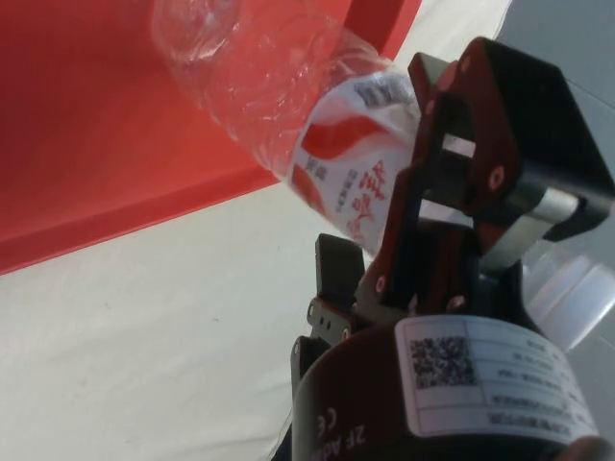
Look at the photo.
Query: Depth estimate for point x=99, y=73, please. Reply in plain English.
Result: Point x=99, y=73 is at a depth of 27.3 cm.
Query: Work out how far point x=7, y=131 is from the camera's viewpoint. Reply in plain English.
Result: The depth of point x=7, y=131 is 26.0 cm.
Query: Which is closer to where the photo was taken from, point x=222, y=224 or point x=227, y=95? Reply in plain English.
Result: Of point x=222, y=224 and point x=227, y=95, the one in front from the camera's view is point x=227, y=95.
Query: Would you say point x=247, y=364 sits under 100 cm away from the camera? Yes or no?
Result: Yes.
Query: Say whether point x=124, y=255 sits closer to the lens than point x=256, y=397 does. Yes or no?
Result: Yes.
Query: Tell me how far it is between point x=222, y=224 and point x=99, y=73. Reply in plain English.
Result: Point x=222, y=224 and point x=99, y=73 are 18.2 cm apart.
